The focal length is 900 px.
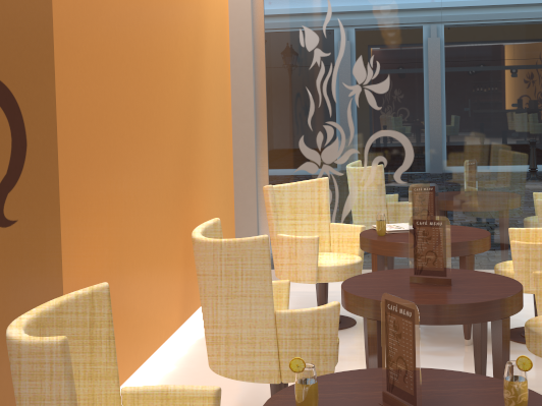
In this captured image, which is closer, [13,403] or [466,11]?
[13,403]

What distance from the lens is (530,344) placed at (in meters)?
4.40

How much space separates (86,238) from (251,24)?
12.9 feet

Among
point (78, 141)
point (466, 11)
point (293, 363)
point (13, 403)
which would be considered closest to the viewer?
point (293, 363)

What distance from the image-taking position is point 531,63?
7587 mm

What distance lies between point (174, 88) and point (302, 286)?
254cm

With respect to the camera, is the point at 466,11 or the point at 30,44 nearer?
the point at 30,44

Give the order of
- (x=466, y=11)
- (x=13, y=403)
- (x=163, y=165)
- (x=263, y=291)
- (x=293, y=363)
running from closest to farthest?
(x=293, y=363)
(x=13, y=403)
(x=263, y=291)
(x=163, y=165)
(x=466, y=11)

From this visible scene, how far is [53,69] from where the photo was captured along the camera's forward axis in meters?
3.95

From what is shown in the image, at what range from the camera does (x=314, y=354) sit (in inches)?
160

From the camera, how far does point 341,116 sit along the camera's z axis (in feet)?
25.8

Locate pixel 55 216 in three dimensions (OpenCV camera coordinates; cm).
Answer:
(-95, 6, 398)

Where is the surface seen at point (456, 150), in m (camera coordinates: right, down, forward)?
(1.60, -0.46, 7.76)

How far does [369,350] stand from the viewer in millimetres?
4203

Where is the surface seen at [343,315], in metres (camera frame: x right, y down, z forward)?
(0.53, 0.83, 6.70)

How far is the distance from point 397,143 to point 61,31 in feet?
14.2

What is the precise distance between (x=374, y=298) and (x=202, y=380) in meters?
1.53

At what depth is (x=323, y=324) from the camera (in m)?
4.05

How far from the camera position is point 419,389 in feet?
8.41

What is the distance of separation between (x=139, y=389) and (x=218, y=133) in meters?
4.57

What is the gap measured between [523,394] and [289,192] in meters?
4.21

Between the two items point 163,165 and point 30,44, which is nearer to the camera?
point 30,44

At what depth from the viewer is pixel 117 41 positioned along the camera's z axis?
482cm
